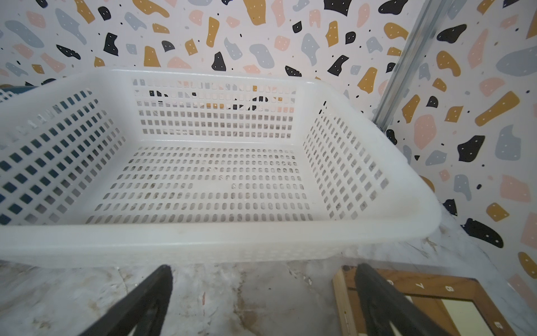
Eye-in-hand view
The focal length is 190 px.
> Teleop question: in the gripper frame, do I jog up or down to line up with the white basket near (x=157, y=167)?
down
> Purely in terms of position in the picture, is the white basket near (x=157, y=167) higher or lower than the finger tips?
higher
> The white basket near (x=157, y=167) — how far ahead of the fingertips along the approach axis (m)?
0.180
